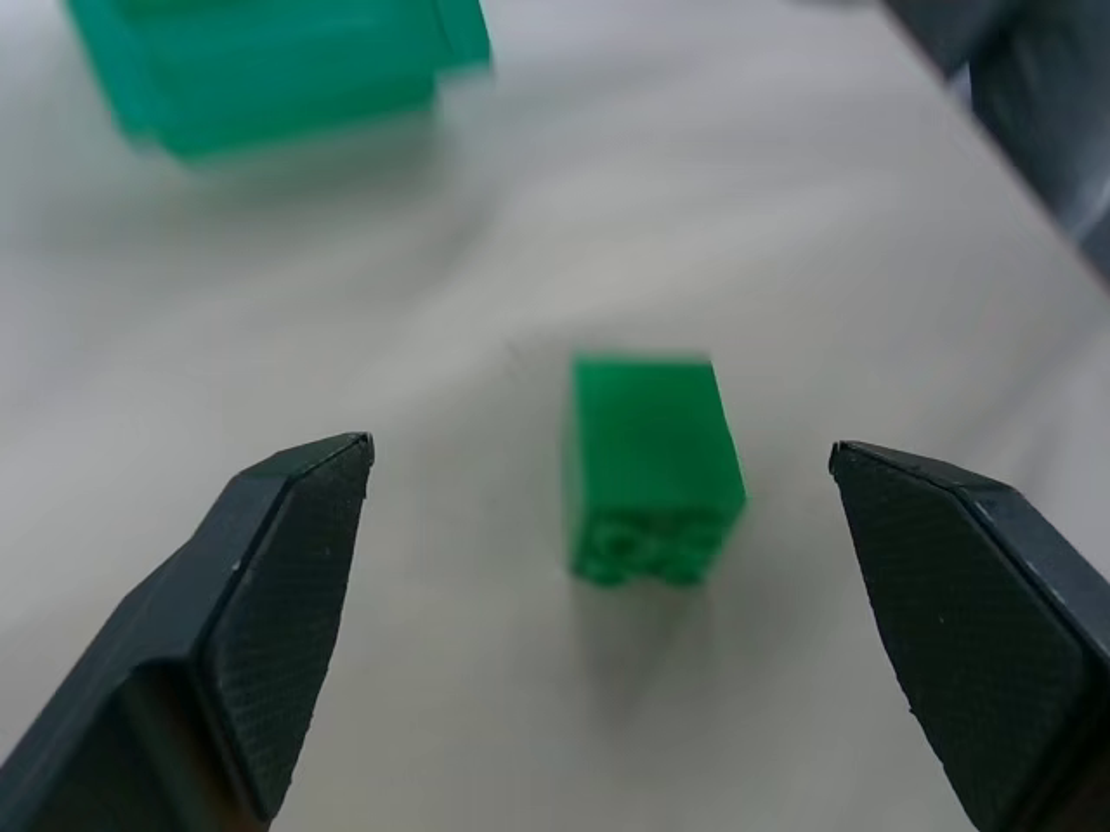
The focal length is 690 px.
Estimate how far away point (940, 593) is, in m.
0.07
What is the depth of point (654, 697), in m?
0.13
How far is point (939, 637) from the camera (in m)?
0.07
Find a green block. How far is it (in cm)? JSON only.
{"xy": [651, 465], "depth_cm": 12.9}
